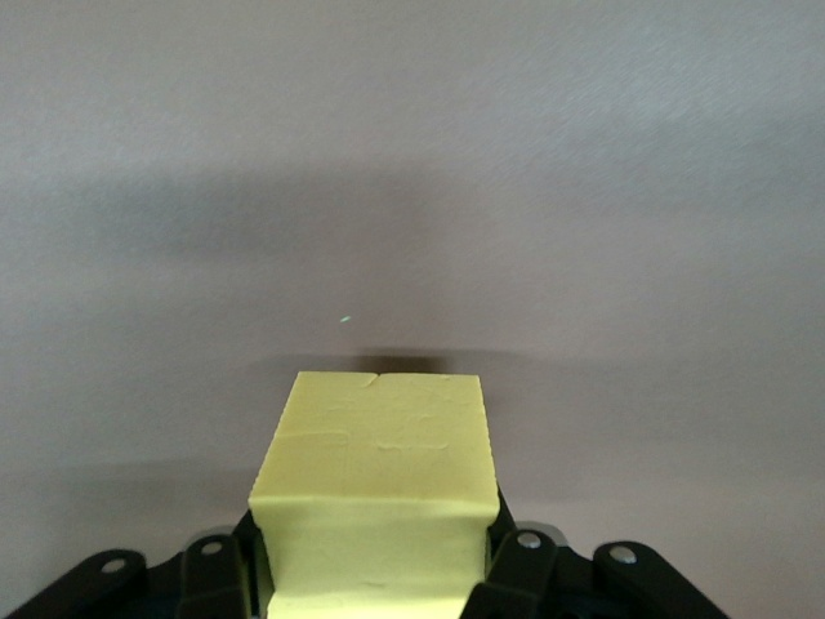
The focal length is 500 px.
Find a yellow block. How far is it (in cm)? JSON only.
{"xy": [374, 499], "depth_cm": 12.4}
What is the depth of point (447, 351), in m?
0.198
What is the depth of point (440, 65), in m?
0.169
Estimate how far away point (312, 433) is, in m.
0.145
